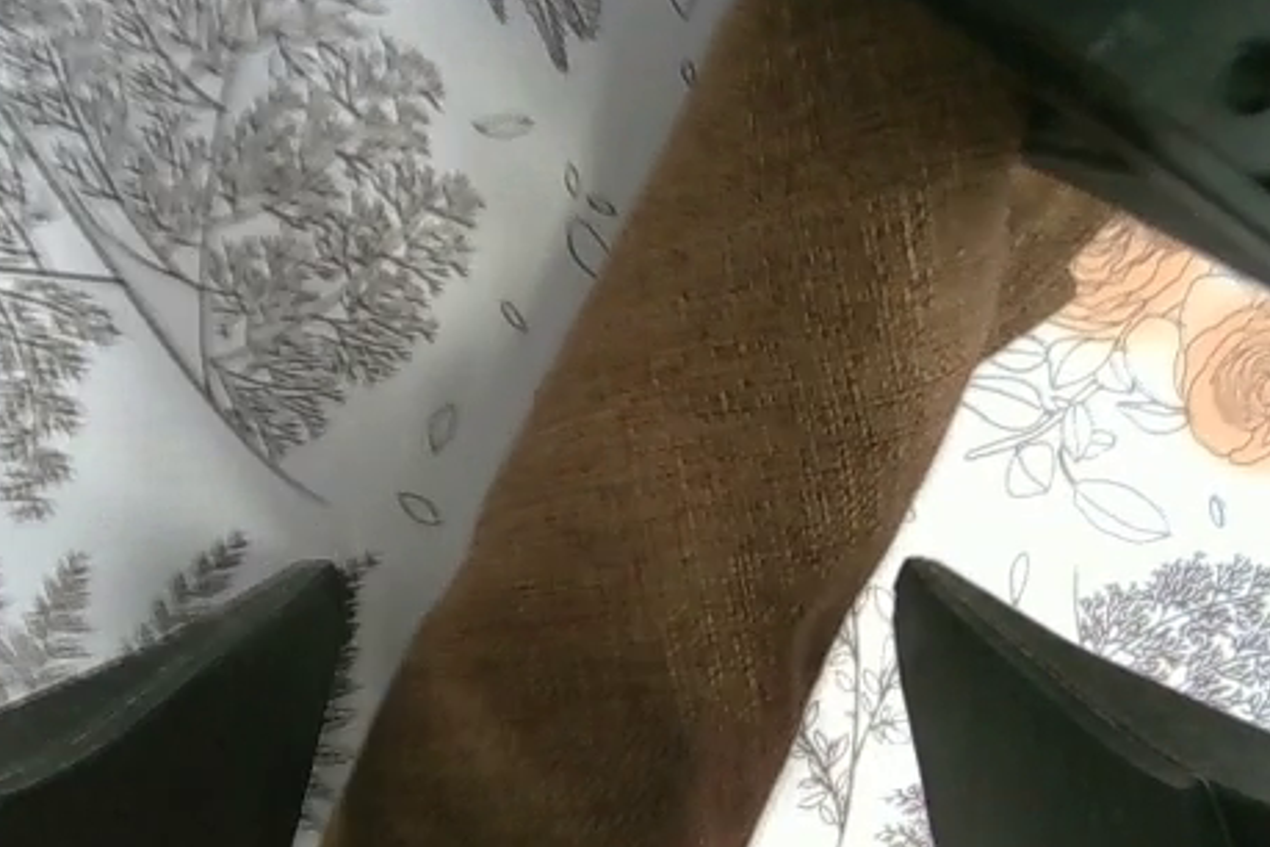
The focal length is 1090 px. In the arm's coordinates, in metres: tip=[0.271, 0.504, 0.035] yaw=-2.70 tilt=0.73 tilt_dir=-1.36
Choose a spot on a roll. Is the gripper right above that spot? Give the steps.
Roll: at (706, 491)
Where the gripper would land: (613, 586)
Error right in the image: about 0.006 m
Error up in the image: about 0.019 m
Image right, in the arm's axes = (cos(yaw), sin(yaw)) = (cos(-2.70), sin(-2.70)) = (-0.904, -0.427)
Image up, in the arm's axes = (-sin(yaw), cos(yaw)) = (0.427, -0.904)
Move = error right * image right + error up * image up = 0.006 * (-0.904, -0.427) + 0.019 * (0.427, -0.904) = (0.003, -0.020) m
Target = tip + move = (0.271, 0.504) + (0.003, -0.020) = (0.274, 0.484) m
Distance to move = sqrt(0.003^2 + (-0.020)^2) = 0.02022 m
Lined up (within 0.02 m)? 0.02022 >= 0.02, so no
